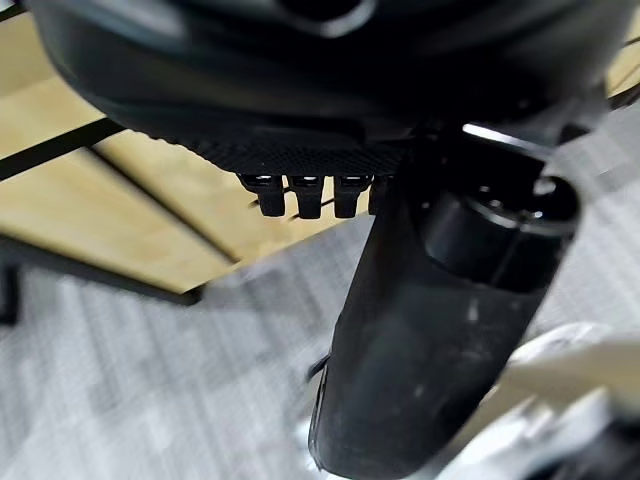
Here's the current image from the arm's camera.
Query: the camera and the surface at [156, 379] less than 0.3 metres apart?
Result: No.
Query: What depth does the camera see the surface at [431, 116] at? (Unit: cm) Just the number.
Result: 5.4
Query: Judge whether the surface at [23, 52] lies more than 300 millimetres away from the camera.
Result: No.
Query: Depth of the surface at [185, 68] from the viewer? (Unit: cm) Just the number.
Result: 4.6
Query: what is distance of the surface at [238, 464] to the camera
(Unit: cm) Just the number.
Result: 59.7
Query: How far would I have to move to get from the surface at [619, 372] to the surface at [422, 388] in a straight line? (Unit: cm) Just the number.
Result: 10.0
